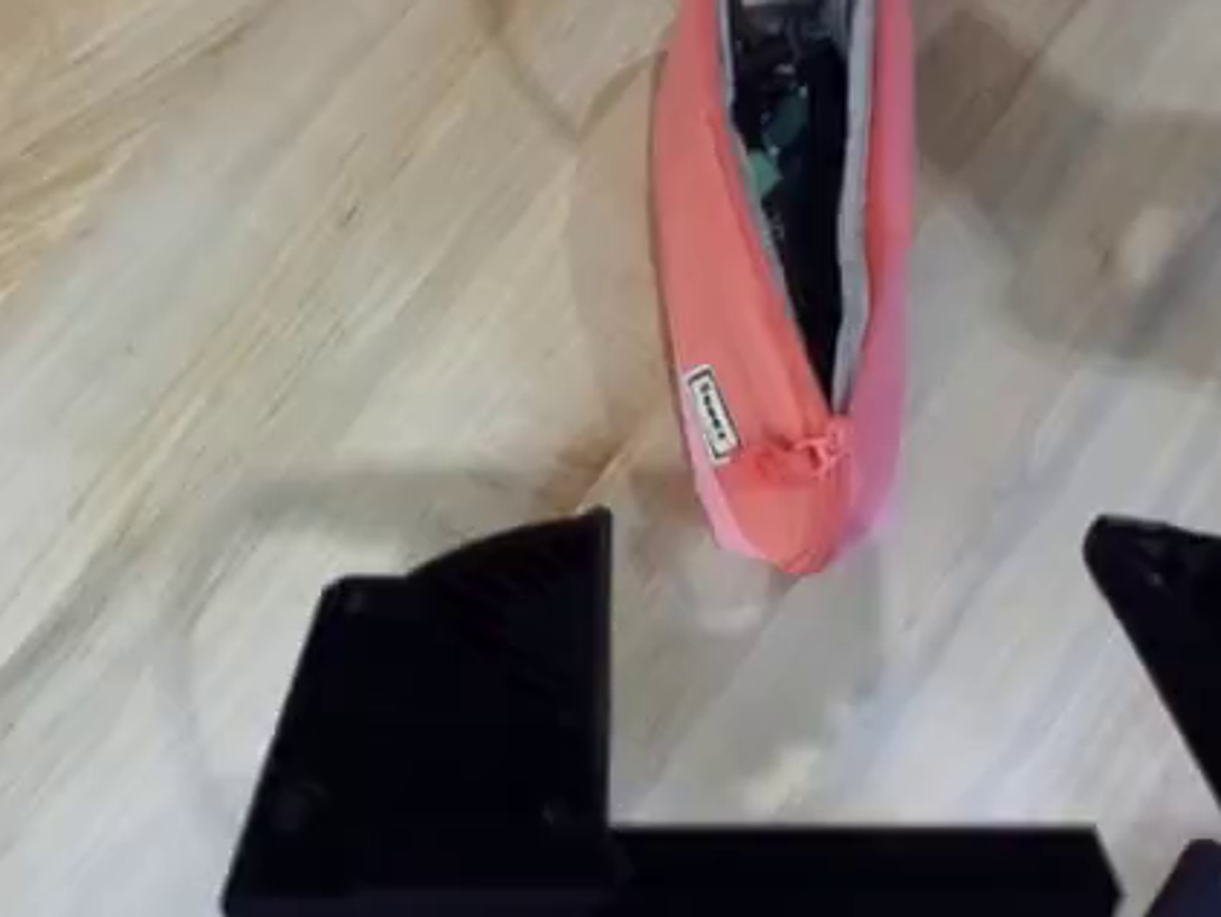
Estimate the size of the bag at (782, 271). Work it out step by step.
Real span ≈ 22.4 cm
Edge pixels: (782, 1), (782, 568)
Apparent span = 568 − 1 = 567 px
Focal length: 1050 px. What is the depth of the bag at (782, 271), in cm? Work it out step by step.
Depth = focal length × real span ÷ apparent span = 1050 × 22.4 ÷ 567 = 41.5 cm
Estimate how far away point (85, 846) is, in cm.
39.5
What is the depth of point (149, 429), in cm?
41.3
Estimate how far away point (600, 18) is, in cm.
45.0
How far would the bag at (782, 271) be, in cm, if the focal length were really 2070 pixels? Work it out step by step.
Depth = focal length × real span ÷ apparent span = 2070 × 22.4 ÷ 567 = 81.8 cm
